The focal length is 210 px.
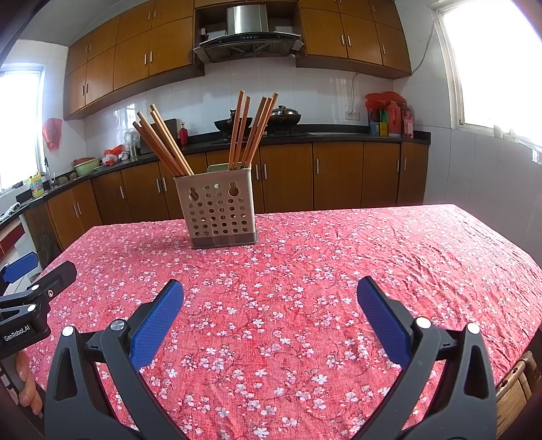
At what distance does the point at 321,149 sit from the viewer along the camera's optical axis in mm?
1432

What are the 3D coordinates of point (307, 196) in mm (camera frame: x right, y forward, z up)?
(282, 1577, 180)

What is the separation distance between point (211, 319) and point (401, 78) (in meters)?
2.545

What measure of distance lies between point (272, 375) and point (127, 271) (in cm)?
31.7

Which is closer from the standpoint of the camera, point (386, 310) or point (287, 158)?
point (386, 310)

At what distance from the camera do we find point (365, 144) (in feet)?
4.686

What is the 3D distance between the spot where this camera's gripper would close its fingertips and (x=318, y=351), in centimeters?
12.2

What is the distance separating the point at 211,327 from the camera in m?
0.218

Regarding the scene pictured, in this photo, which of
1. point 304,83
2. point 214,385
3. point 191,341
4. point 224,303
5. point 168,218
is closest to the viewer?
point 214,385

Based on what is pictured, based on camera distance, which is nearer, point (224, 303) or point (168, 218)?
point (224, 303)

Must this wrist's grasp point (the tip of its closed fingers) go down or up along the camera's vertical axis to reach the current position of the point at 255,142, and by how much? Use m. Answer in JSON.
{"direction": "up", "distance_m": 0.152}

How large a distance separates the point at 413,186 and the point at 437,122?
0.665m

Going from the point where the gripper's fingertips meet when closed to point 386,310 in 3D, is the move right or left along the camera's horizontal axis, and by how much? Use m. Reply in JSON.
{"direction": "right", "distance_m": 0.049}

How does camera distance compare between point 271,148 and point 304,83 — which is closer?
point 271,148

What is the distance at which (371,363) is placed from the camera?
15.6cm

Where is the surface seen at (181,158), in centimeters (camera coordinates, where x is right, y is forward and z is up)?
(-14.4, 30.5, 9.8)

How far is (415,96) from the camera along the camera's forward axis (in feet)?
4.687

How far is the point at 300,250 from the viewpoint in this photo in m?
0.364

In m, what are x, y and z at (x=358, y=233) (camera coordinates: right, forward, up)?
(0.180, 0.405, -0.027)

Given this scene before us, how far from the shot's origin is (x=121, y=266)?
0.328 metres

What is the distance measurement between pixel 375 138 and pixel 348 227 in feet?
4.454

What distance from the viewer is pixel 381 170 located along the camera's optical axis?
1.521 meters

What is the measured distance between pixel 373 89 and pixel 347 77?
1.056 ft

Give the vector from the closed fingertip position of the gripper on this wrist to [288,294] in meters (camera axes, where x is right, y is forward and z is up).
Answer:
(0.022, 0.137, -0.063)

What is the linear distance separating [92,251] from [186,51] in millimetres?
1683

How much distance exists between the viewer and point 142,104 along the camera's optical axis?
1.630 m

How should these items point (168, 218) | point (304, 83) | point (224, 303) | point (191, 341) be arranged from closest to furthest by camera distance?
1. point (191, 341)
2. point (224, 303)
3. point (168, 218)
4. point (304, 83)
